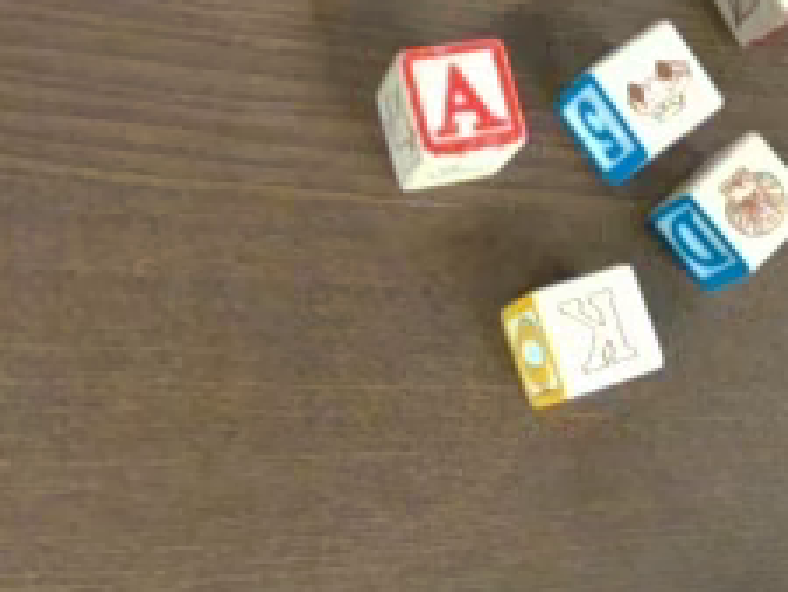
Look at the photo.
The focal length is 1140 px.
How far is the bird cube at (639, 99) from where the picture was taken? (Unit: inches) Somewhere near 12.7 inches.
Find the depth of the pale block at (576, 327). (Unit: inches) Approximately 12.1 inches.
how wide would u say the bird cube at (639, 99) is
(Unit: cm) I'd estimate 4.0 centimetres.
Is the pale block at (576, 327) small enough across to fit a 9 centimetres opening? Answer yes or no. yes
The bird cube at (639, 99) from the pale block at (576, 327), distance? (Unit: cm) roughly 7.0 centimetres
